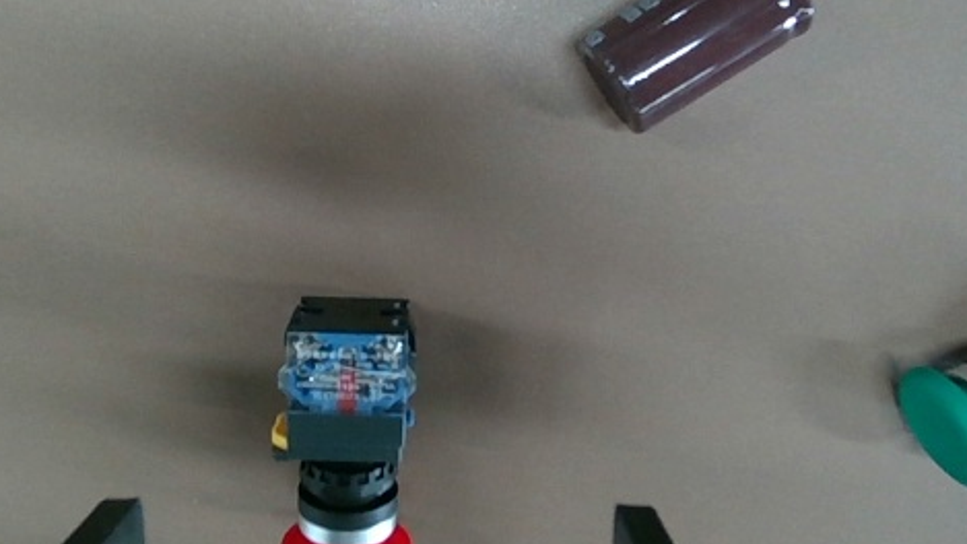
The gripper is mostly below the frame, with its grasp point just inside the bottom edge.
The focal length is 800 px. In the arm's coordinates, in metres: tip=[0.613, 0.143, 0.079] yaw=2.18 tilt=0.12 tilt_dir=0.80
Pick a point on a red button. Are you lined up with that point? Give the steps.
Red button: pixel (347, 446)
Spot straight below the gripper: (392, 406)
Gap right in the image ≈ -0.012 m
Gap up in the image ≈ -0.012 m
Image right, in the arm's axes = (cos(yaw), sin(yaw)) = (cos(2.18), sin(2.18)) = (-0.572, 0.820)
Image up, in the arm's axes = (-sin(yaw), cos(yaw)) = (-0.820, -0.572)
Move = gap right × image right + gap up × image up = -0.012 × (-0.572, 0.820) + (-0.012) × (-0.820, -0.572) = (0.017, -0.003) m
Target = tip + move = (0.613, 0.143) + (0.017, -0.003) = (0.630, 0.140) m
Distance to move = √(0.017² + (-0.003)²) = 0.017 m
Lined up (within 0.02 m)? 0.017 < 0.02, so yes
